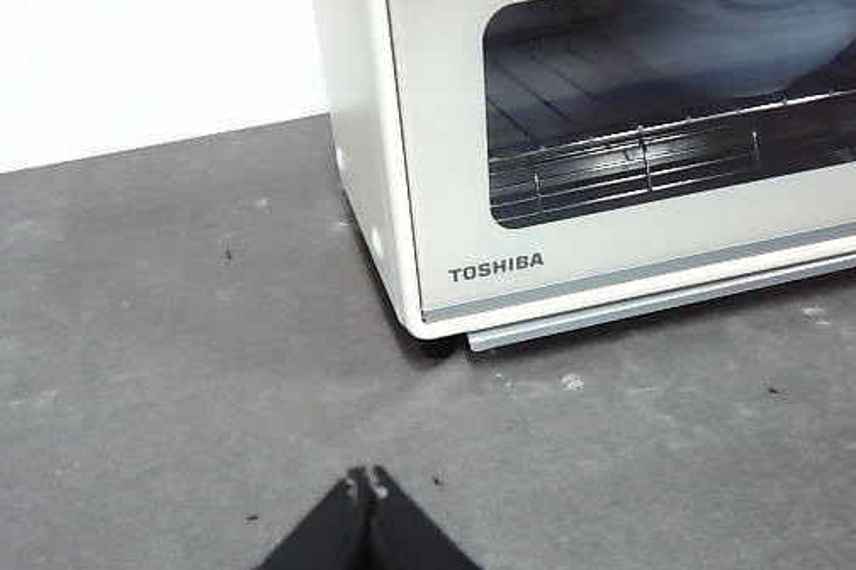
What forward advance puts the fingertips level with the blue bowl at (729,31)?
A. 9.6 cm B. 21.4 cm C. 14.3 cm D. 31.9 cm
B
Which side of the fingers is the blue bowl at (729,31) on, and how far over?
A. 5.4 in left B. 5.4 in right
B
